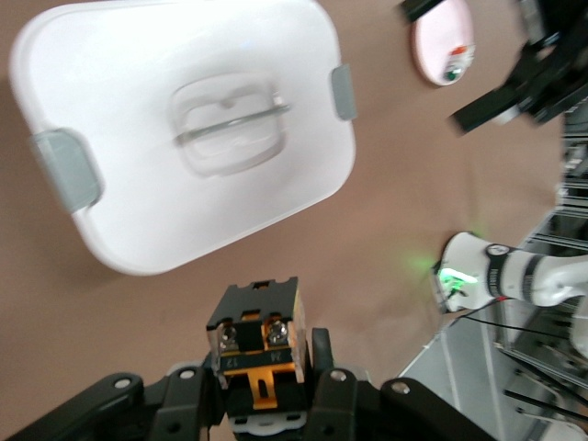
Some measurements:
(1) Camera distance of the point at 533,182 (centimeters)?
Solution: Approximately 112.6 centimeters.
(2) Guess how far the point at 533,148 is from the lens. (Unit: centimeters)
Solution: The depth is 108.6 centimeters.
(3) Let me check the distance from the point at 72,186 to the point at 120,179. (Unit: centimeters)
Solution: The distance is about 3.8 centimeters.
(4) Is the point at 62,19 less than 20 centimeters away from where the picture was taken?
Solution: No.
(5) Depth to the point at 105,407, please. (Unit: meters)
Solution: That's 0.099 meters.
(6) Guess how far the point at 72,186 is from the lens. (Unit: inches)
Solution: The camera is 11.4 inches from the point at 72,186.
